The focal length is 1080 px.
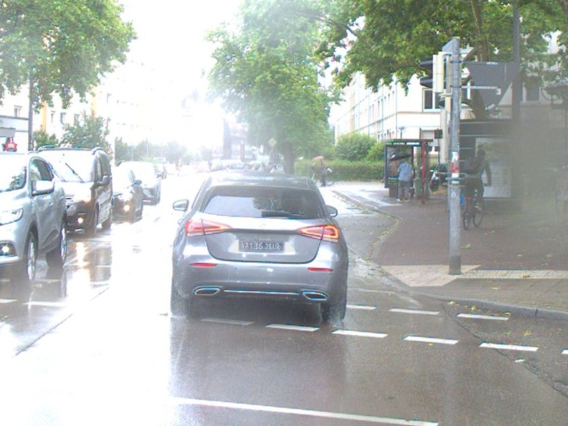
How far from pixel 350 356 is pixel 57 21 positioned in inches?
1860

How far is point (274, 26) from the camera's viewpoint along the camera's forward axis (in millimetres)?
40419

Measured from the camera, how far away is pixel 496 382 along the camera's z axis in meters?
8.11

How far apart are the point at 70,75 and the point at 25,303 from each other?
149ft

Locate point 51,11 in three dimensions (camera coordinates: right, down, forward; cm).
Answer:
(-1190, -979, 5448)

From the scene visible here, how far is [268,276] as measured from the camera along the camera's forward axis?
10.1m

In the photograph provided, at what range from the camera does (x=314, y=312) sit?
10.2m

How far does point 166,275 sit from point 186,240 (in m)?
0.38

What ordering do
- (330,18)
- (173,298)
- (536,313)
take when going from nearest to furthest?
1. (173,298)
2. (536,313)
3. (330,18)

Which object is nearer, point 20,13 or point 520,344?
point 520,344

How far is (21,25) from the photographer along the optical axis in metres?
55.0

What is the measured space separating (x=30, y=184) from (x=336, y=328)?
15.9 ft

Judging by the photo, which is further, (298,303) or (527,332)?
(527,332)

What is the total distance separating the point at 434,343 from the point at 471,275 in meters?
6.34

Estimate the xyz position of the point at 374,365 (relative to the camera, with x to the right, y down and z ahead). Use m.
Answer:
(0.83, 1.32, 9.99)

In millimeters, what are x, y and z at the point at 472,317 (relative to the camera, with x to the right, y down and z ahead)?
(2099, 1105, 12165)

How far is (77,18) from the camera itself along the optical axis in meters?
53.6

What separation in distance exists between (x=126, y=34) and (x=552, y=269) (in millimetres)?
45669

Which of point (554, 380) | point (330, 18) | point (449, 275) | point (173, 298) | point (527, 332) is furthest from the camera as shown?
point (330, 18)

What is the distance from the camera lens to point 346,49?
47.8 m

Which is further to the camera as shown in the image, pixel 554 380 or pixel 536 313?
pixel 536 313

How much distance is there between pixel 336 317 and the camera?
33.5ft

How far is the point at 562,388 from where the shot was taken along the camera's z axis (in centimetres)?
788
